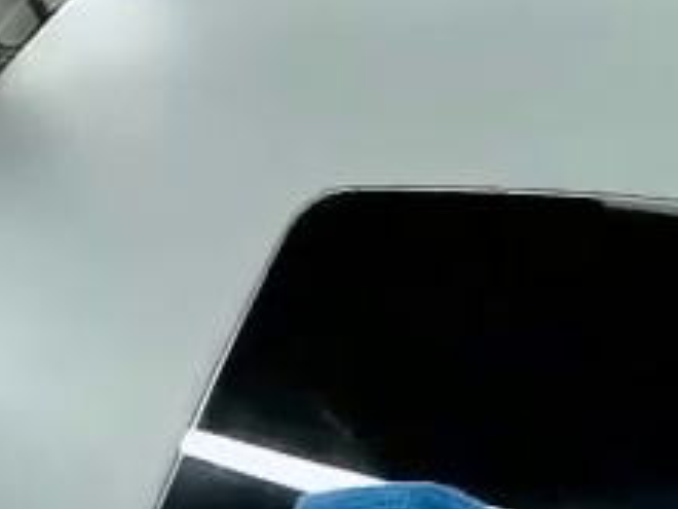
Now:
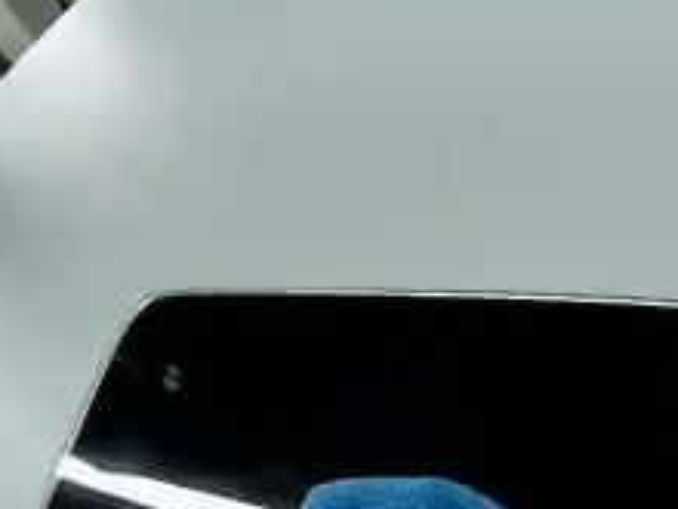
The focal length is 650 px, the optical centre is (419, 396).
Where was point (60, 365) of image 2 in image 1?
[182, 276]
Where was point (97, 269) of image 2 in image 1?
[221, 177]
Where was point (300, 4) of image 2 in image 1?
out of view
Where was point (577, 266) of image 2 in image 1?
out of view
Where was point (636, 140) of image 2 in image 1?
out of view
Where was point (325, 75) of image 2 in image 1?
out of view
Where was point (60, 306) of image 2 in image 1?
[176, 215]
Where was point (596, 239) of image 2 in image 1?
out of view
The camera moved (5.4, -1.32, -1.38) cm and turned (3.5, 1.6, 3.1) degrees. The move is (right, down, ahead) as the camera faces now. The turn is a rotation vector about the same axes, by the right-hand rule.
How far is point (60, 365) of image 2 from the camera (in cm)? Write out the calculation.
In image 1: (182, 276)
Lens distortion: too large to triangulate
Depth by eye: about 24.4 cm
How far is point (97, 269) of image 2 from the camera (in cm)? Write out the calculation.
In image 1: (221, 177)
Lens distortion: too large to triangulate
Depth by eye: about 26.9 cm
